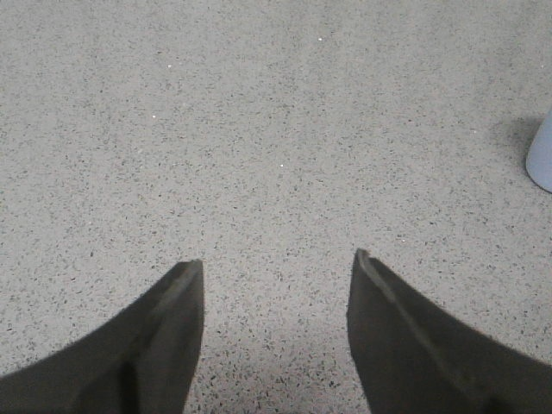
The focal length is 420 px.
The spot at column 529, row 386 lies at roughly 6.2 centimeters from the camera.
The camera depth at the spot at column 59, row 227 is 33.7 centimeters.
The camera's distance to the spot at column 537, row 37 is greater than its distance to the spot at column 518, row 354 by 44.4 centimeters.
Comparing the spot at column 76, row 64 and the spot at column 361, row 234, the more distant object is the spot at column 76, row 64.
